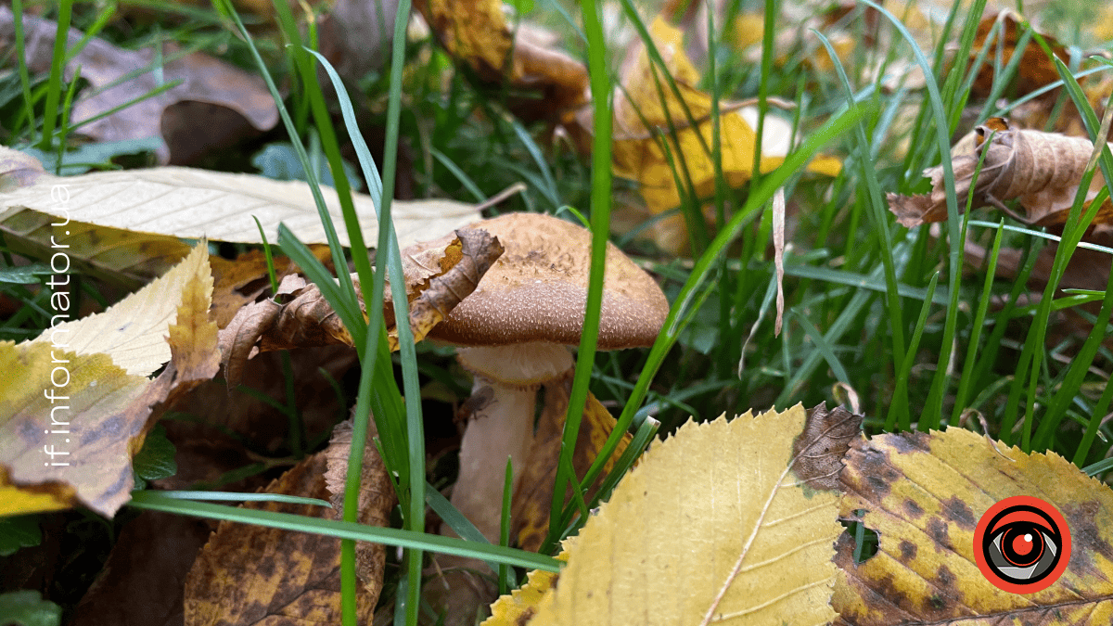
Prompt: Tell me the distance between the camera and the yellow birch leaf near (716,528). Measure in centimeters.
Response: Approx. 14.2 cm.

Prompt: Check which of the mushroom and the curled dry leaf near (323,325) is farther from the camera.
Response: The mushroom.

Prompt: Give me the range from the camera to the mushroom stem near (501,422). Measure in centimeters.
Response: Approx. 20.6 cm.

